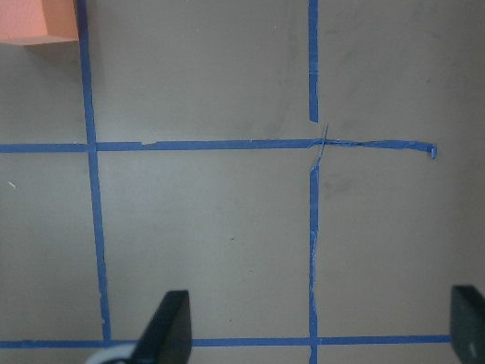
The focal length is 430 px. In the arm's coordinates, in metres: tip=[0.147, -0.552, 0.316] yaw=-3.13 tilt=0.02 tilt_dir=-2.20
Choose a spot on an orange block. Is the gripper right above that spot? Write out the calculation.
Orange block: pixel (30, 0)
Going straight down, the gripper lands at: (295, 172)
Error right in the picture ~ -0.239 m
Error up in the picture ~ 0.174 m
Picture right, in the arm's axes = (cos(yaw), sin(yaw)) = (cos(-3.13), sin(-3.13)) = (-1.000, -0.012)
Picture up, in the arm's axes = (-sin(yaw), cos(yaw)) = (0.012, -1.000)
Move = error right * picture right + error up * picture up = -0.239 * (-1.000, -0.012) + 0.174 * (0.012, -1.000) = (0.241, -0.171) m
Goal = tip + move = (0.147, -0.552) + (0.241, -0.171) = (0.388, -0.723) m
Length of the move = sqrt(0.241**2 + (-0.171)**2) = 0.296 m
Lined up (within 0.02 m)? 0.296 >= 0.02, so no
